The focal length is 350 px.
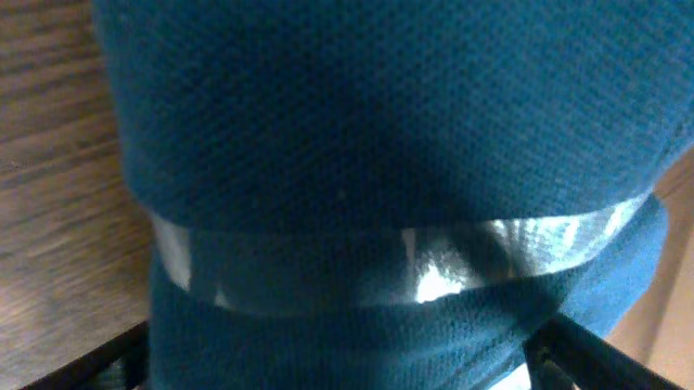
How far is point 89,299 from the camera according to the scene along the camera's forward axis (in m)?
0.083

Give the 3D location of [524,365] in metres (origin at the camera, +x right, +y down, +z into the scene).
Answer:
(0.043, 0.041, 0.084)

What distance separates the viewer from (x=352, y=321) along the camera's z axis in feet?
0.227

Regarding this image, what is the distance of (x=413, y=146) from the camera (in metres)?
0.063

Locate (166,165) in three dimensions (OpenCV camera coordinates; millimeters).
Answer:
(-33, -5, 65)

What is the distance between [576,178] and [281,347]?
0.225 feet

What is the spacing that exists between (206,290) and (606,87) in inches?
3.44

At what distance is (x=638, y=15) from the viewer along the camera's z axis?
0.208 feet

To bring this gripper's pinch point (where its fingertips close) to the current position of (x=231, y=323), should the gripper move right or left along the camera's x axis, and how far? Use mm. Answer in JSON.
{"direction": "left", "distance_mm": 22}

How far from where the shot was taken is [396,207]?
0.067 meters

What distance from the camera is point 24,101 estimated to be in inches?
2.63

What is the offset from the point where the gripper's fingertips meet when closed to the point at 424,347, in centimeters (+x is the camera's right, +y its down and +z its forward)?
(1.6, -0.4, -2.5)

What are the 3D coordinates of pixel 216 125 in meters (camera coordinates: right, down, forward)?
(-0.022, -0.012, 0.061)

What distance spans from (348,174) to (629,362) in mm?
59

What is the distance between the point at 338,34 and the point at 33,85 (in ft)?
0.196

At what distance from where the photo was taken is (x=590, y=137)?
6.9cm

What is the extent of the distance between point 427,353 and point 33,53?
95 mm

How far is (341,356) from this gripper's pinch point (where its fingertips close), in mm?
26

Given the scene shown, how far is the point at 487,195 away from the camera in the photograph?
0.224 feet

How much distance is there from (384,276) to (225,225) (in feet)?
0.105

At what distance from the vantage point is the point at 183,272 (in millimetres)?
70
